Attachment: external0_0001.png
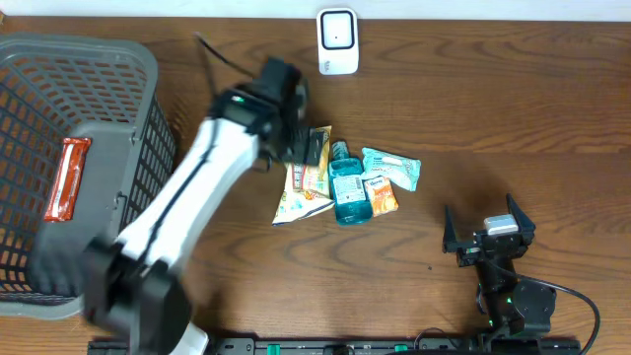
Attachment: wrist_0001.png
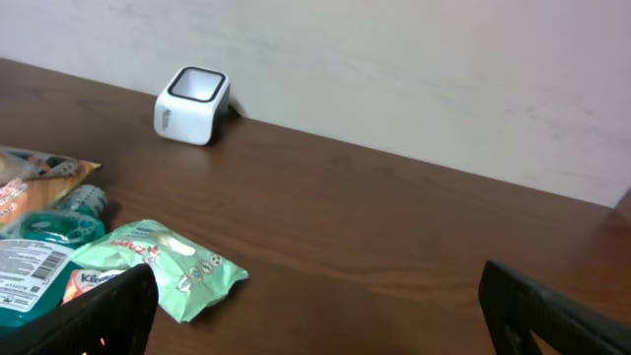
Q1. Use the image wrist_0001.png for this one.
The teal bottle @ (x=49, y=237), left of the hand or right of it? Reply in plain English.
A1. Pretty sure it's left.

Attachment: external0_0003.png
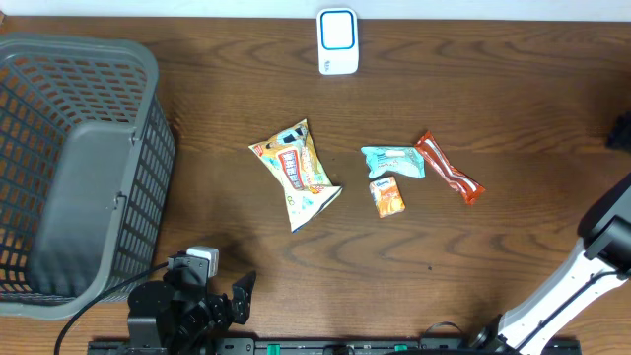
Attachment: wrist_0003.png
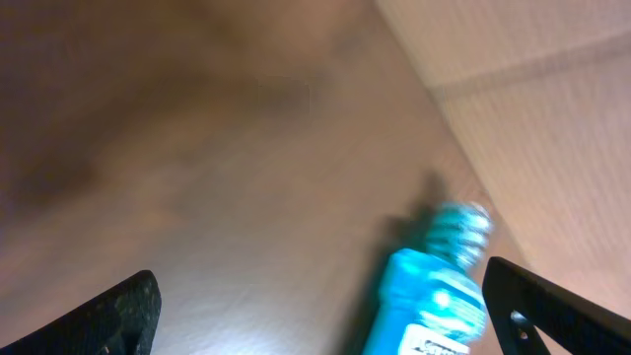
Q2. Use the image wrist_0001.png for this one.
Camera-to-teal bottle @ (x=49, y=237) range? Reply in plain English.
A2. It's about 9.8 inches away.

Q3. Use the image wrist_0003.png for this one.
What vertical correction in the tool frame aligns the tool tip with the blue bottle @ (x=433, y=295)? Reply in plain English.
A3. Offset is 2.6 inches down.

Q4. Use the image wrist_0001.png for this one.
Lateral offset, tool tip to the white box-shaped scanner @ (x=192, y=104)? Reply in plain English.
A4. 6.9 inches to the left, approximately.

